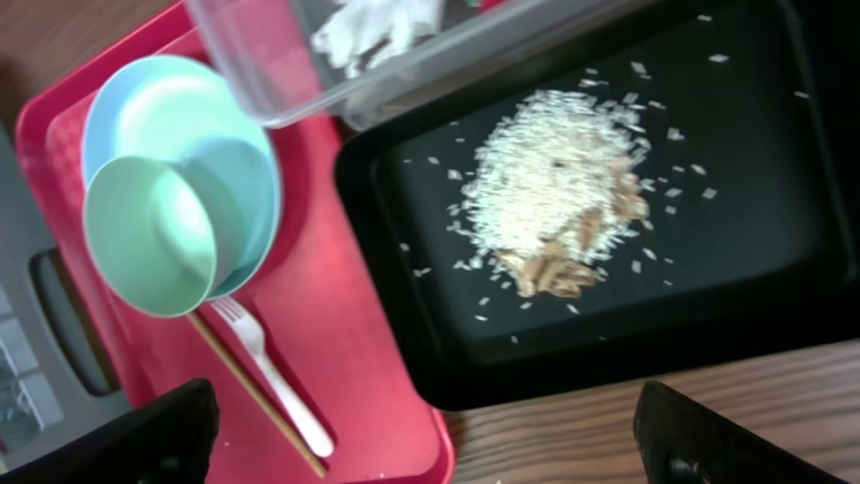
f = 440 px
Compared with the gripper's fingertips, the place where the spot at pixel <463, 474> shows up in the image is lower.
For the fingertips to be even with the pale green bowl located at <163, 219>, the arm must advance 26.1 centimetres.
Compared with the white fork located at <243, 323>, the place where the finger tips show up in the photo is lower.
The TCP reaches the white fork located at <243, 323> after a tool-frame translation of 15.1 centimetres to the left, 13.8 centimetres down and 22.3 centimetres forward.
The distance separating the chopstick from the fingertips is 33.1 centimetres.
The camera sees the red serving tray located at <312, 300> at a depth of 34.1 centimetres.
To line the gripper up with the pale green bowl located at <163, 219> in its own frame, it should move 22.0 centimetres to the left and 6.2 centimetres down.
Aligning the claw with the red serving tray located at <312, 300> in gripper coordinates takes 9.0 centimetres to the left and 11.2 centimetres down.
